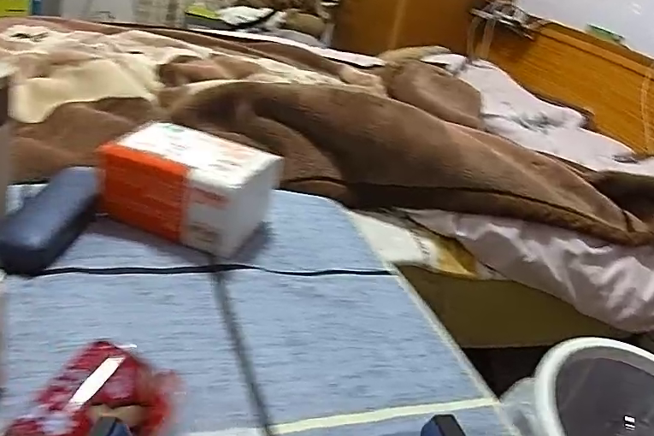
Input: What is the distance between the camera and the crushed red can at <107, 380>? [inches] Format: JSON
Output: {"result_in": 9.0}
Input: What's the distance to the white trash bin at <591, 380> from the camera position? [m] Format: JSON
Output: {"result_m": 0.412}
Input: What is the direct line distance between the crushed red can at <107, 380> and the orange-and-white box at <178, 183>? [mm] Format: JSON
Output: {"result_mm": 208}
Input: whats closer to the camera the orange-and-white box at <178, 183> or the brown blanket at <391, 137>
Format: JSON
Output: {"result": "orange-and-white box"}
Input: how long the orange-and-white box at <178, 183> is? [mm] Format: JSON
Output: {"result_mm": 150}
